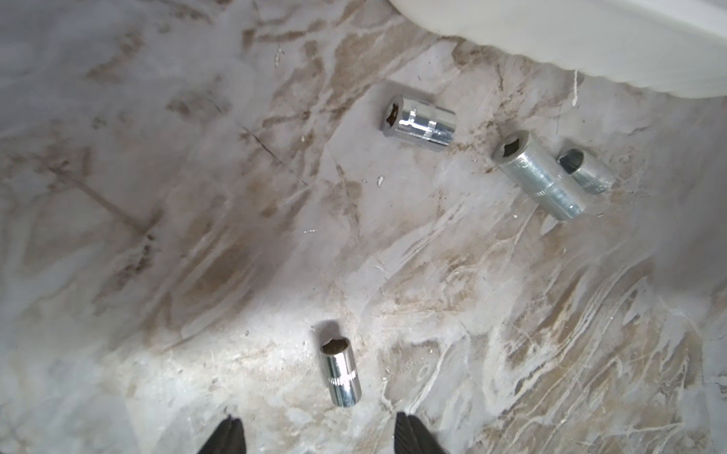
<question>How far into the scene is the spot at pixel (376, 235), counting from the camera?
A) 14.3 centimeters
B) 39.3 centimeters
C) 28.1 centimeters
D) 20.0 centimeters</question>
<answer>A</answer>
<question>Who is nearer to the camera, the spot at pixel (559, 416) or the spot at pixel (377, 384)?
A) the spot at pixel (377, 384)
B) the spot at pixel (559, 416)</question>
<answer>A</answer>
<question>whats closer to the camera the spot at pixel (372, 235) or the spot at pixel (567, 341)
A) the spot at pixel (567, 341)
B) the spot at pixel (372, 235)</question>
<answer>B</answer>
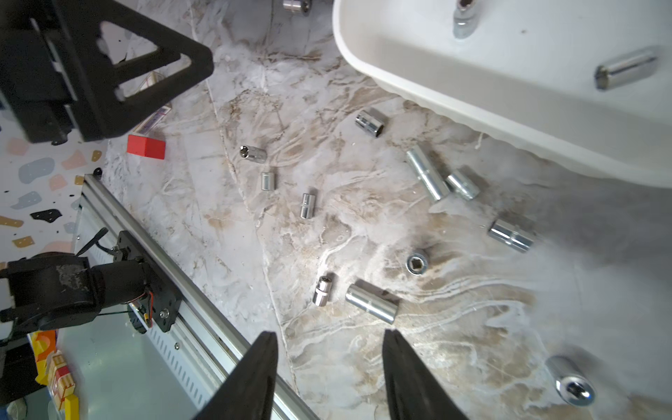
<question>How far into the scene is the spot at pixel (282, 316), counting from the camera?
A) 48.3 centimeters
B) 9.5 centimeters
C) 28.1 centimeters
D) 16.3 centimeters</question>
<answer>C</answer>
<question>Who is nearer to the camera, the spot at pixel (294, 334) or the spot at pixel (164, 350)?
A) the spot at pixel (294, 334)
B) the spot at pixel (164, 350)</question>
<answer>A</answer>
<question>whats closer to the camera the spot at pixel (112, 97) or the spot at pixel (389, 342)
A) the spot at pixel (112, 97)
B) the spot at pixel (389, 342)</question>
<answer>B</answer>
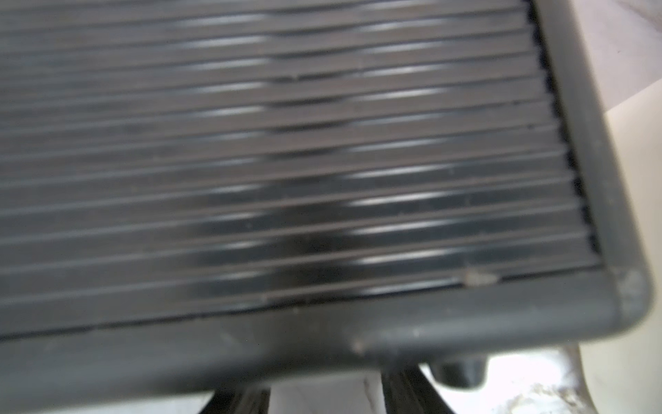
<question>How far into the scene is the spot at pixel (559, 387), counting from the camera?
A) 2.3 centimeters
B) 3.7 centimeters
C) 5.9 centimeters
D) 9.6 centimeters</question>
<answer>D</answer>
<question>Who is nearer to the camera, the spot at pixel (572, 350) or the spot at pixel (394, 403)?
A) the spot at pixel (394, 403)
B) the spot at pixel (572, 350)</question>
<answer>A</answer>
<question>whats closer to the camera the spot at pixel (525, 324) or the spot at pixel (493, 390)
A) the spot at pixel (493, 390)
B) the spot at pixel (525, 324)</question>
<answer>B</answer>
